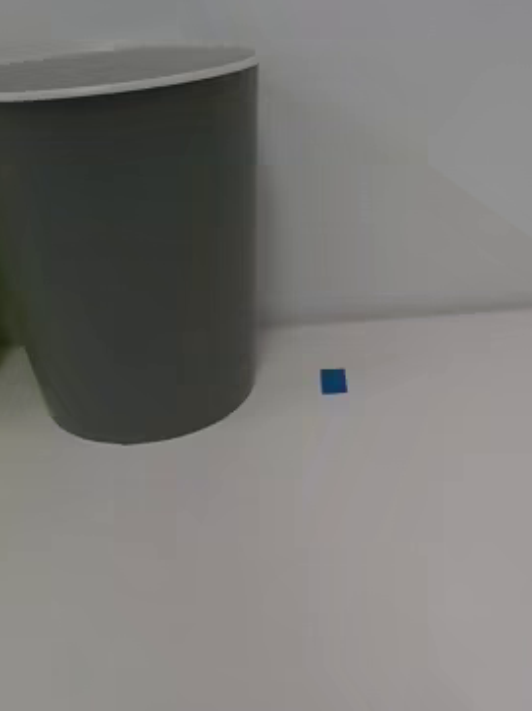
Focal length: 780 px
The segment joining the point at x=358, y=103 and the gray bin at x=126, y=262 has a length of 9.7 inches.
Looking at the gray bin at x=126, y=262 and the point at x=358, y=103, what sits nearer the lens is the gray bin at x=126, y=262.
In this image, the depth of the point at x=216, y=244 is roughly 19.1 inches.
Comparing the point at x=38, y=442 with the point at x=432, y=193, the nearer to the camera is the point at x=38, y=442.
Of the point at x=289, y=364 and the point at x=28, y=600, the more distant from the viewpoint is the point at x=289, y=364.
